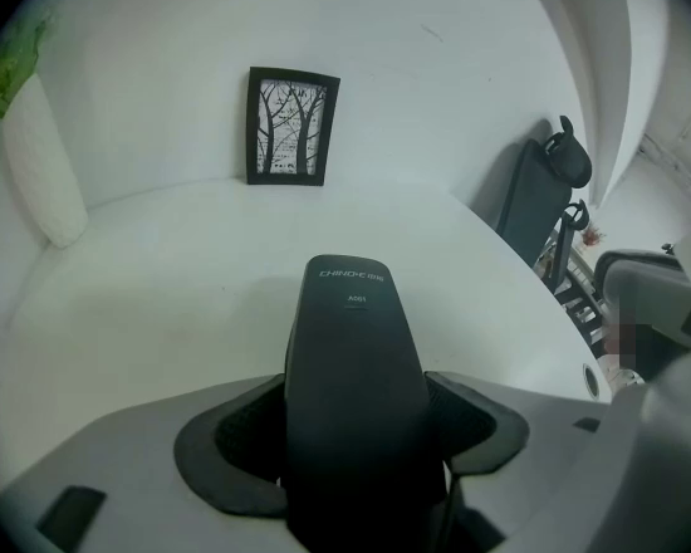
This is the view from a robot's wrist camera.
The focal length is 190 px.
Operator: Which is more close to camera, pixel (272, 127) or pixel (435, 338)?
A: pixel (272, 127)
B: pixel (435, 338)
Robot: B: pixel (435, 338)
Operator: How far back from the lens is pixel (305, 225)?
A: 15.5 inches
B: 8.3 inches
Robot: B: 8.3 inches
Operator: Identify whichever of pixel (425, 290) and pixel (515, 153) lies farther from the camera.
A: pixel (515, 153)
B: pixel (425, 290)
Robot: A: pixel (515, 153)
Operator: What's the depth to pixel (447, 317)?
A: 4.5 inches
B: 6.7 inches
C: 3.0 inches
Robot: B: 6.7 inches
